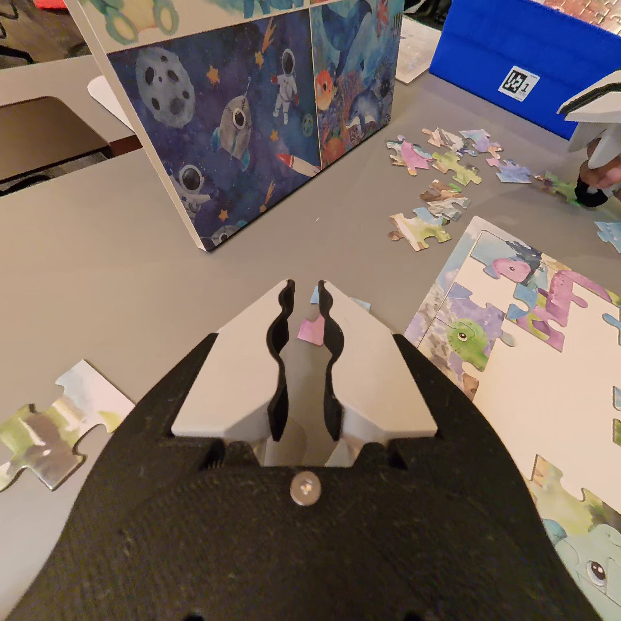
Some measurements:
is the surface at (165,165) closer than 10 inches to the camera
yes

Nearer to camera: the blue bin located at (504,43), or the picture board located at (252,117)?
the picture board

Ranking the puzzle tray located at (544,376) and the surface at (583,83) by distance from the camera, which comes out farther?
the surface at (583,83)

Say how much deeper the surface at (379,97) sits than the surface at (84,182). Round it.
3 inches

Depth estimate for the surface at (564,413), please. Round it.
7 inches

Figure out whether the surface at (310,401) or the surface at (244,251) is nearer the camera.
the surface at (310,401)

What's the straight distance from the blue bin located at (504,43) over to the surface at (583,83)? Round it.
5 inches

